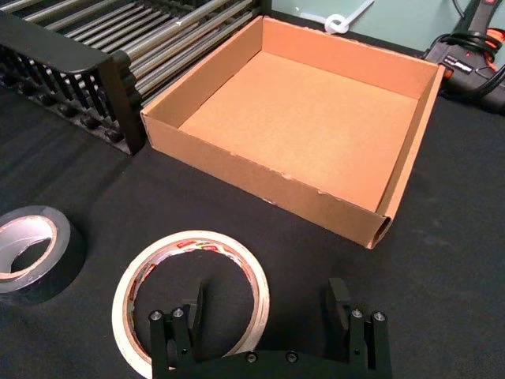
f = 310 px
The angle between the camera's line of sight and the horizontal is 52 degrees.
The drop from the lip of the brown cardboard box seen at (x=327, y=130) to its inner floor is 1.5 inches.
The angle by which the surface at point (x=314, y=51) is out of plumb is 2 degrees.
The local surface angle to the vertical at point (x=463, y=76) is 24 degrees.
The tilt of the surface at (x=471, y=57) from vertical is 48 degrees.
